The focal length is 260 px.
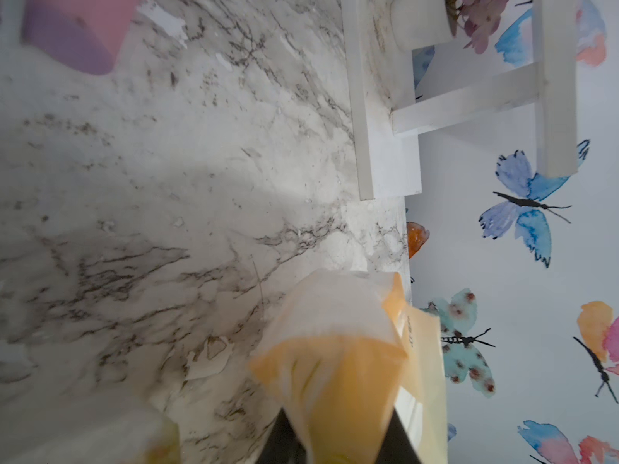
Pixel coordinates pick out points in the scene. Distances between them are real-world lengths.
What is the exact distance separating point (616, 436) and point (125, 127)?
550 millimetres

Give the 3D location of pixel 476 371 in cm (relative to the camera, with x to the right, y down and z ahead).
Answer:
(26.0, 20.2, 37.7)

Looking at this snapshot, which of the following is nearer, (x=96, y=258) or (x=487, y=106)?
(x=96, y=258)

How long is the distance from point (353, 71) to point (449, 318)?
0.361 meters

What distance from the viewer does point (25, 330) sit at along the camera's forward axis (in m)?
0.094

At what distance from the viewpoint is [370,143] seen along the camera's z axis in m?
0.250

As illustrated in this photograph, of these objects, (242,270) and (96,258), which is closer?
(96,258)

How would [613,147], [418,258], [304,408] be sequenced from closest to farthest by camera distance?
[304,408] < [613,147] < [418,258]

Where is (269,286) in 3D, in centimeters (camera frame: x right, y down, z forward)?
(-2.4, 3.3, 17.1)

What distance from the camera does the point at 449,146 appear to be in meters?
0.367

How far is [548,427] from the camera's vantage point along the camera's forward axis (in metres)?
0.321

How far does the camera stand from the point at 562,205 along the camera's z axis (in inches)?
11.46

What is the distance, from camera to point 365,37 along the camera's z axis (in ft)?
0.811

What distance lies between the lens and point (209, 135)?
144mm

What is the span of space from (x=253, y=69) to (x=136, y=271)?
0.125 metres

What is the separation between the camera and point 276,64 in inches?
7.07

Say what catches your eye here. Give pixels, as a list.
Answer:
- light orange tissue box [337, 362]

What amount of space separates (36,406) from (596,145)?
0.475 m
